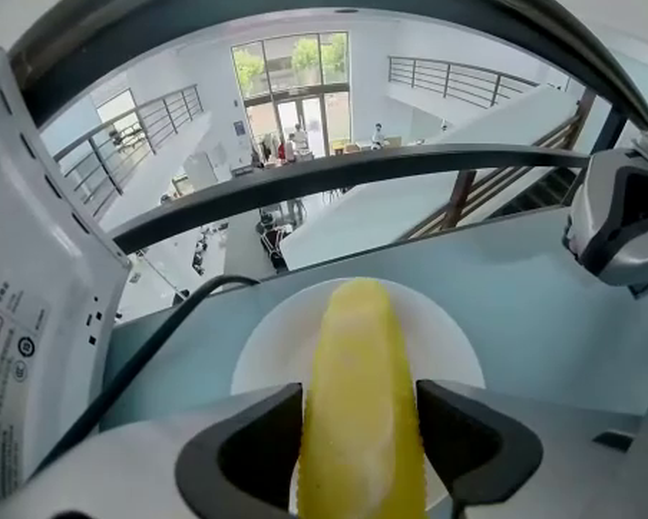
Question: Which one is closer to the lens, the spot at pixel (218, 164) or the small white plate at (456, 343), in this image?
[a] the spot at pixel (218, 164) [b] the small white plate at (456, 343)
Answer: [b] the small white plate at (456, 343)

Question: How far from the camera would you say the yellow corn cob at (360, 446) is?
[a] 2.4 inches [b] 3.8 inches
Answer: [a] 2.4 inches

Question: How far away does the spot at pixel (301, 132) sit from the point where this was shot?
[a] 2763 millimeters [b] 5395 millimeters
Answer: [b] 5395 millimeters

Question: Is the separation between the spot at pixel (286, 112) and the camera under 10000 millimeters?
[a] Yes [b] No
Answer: [a] Yes

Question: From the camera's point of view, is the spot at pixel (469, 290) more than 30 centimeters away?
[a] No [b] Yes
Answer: [a] No

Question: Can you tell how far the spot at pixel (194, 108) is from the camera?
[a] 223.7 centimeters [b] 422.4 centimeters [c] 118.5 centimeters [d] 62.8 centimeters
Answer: [b] 422.4 centimeters

